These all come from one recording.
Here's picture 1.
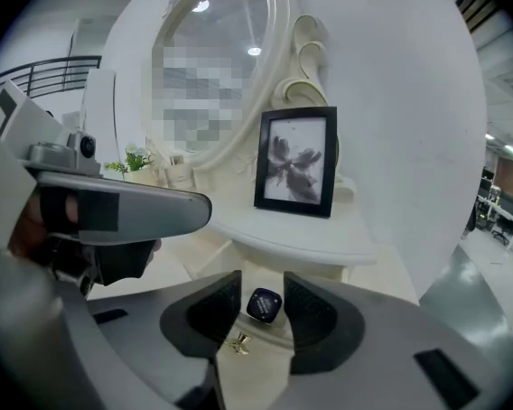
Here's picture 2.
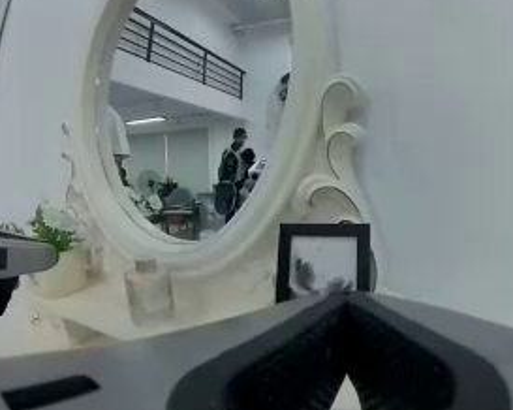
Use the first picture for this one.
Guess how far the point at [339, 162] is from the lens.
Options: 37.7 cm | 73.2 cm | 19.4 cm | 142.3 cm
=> 19.4 cm
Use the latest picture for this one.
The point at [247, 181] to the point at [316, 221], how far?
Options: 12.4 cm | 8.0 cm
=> 12.4 cm
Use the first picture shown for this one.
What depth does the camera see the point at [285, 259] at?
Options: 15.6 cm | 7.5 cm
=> 15.6 cm
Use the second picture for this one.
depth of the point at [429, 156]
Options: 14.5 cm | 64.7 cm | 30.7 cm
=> 30.7 cm
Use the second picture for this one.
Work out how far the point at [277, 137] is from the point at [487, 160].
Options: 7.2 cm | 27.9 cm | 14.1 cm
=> 27.9 cm
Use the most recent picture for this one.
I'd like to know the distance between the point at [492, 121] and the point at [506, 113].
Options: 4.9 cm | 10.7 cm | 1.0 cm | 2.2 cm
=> 2.2 cm
